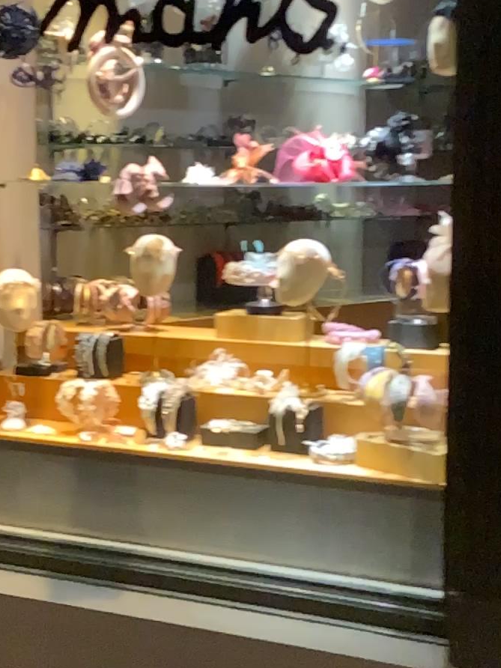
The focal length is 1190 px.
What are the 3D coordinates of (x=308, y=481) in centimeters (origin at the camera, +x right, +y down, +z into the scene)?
(17, 45, 363)

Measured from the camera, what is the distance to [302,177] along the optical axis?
12.5ft

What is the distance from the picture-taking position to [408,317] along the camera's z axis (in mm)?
3824

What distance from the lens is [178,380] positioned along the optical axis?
13.6ft

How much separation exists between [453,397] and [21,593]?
60.1 inches

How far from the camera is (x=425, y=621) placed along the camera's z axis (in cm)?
337

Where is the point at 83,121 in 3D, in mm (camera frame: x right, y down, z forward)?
(-612, -776, 4323)

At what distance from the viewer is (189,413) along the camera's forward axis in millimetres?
3938

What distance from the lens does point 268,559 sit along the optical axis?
3.65 meters

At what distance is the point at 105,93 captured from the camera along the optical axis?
3999 millimetres

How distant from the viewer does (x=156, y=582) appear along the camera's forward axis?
3.70 meters

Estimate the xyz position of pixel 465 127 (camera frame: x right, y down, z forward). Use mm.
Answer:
(541, -521, 2996)

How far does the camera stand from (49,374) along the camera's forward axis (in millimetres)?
4318
